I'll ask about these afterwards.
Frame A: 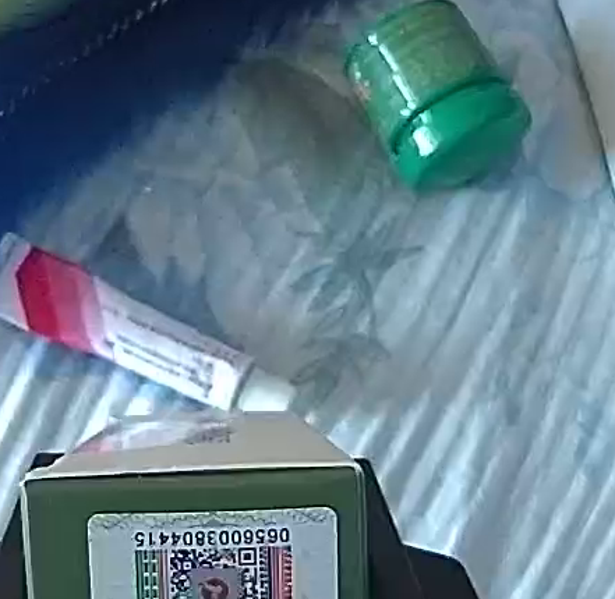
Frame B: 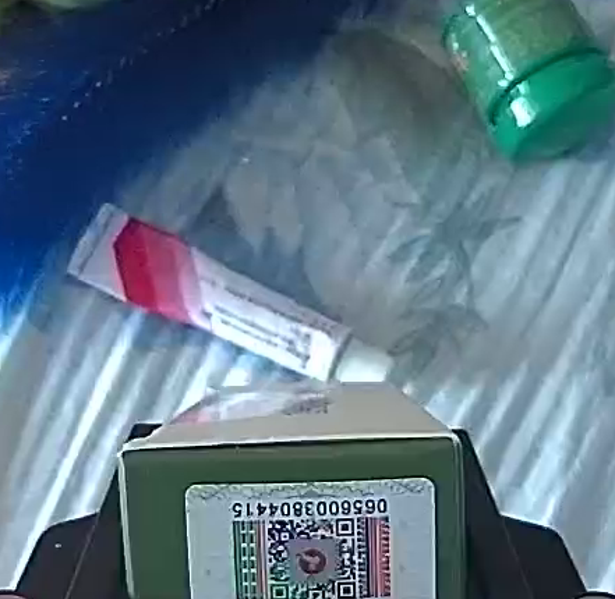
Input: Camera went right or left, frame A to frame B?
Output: left
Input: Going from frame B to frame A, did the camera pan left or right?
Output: right
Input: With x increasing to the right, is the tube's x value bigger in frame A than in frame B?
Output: no
